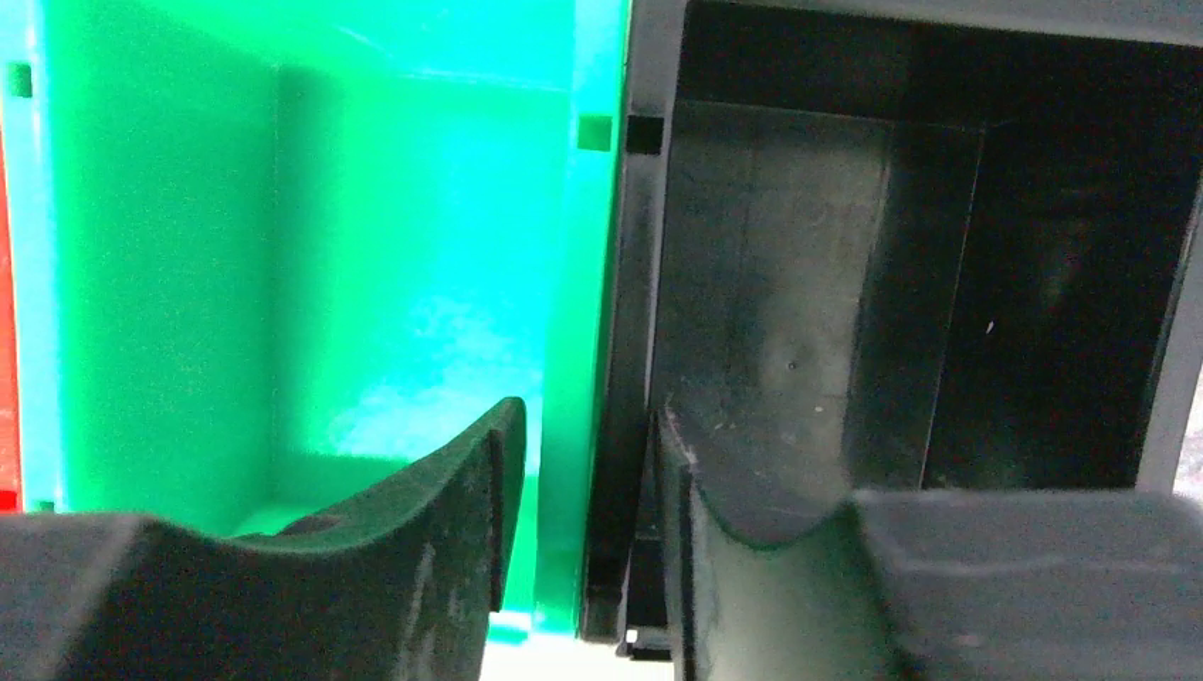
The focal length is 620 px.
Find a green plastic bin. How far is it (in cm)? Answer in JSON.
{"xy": [315, 169], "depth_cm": 19.5}
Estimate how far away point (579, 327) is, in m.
0.12
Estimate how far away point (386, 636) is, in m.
0.07
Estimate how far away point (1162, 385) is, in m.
0.12
